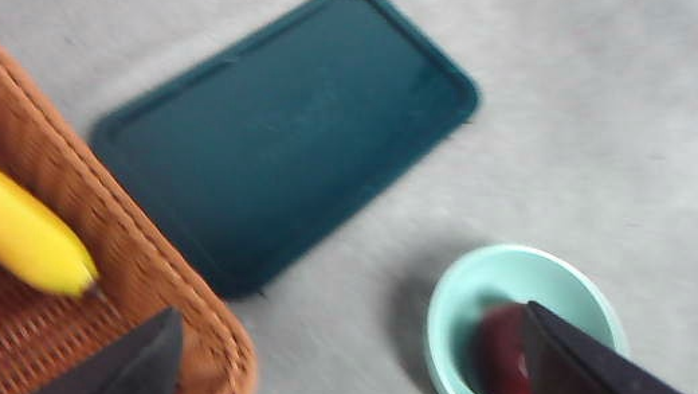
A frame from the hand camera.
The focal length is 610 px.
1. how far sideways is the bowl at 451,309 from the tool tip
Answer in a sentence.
The side offset from the fingertips to the bowl at 451,309 works out to 6.4 cm right.
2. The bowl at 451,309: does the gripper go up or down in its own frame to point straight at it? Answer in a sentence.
In the tool frame, pointing straight at the bowl at 451,309 requires the gripper to move down.
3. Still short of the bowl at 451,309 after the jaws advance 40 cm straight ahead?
No
